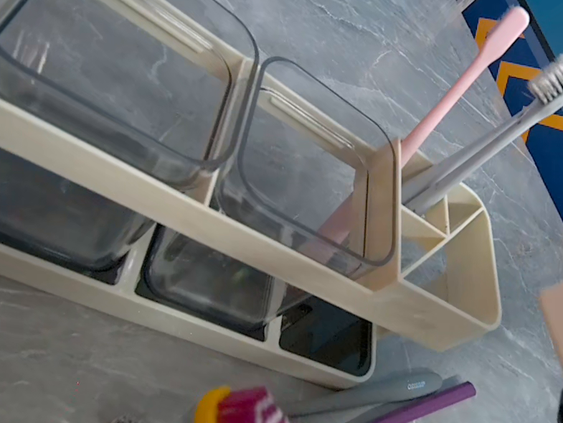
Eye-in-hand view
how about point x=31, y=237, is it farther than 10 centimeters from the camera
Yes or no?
Yes.
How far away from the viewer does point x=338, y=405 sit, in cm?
28.4 centimeters.
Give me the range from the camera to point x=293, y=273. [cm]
19.4 centimeters.
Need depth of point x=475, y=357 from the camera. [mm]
381 millimeters.
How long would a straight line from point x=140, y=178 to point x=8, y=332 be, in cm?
10.2 centimeters.
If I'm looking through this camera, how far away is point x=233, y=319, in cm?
25.4 centimeters.
